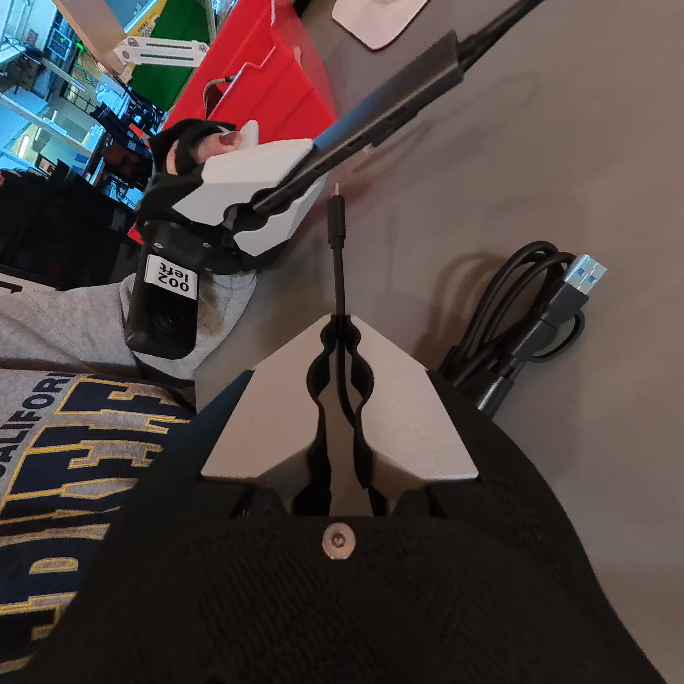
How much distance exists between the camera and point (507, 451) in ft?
0.229

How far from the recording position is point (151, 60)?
1.733 feet

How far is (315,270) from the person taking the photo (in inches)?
10.52

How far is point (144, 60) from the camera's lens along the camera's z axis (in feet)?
1.728

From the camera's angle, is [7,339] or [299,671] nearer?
[299,671]

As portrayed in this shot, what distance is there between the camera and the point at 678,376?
0.353ft

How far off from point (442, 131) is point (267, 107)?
166 millimetres

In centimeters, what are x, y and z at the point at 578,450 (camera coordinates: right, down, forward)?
(9.8, 4.5, 11.9)

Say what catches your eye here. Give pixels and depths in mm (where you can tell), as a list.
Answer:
- hub (388,115): 118 mm
- grey table (555,148): 162 mm
- thin black usb-c cable (337,281)
- red bin (266,85): 252 mm
- blue-tipped USB-A plug (577,281): 119 mm

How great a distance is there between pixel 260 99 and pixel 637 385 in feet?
1.111

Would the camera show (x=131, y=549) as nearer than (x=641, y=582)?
Yes

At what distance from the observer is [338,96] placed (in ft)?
1.114

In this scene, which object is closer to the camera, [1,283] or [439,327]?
[439,327]

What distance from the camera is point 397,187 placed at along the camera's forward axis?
232 millimetres

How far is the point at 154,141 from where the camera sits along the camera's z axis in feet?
0.654

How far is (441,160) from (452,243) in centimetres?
7.5

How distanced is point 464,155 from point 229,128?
0.527 feet

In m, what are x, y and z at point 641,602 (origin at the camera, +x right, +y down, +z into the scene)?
(0.102, 0.089, 0.097)
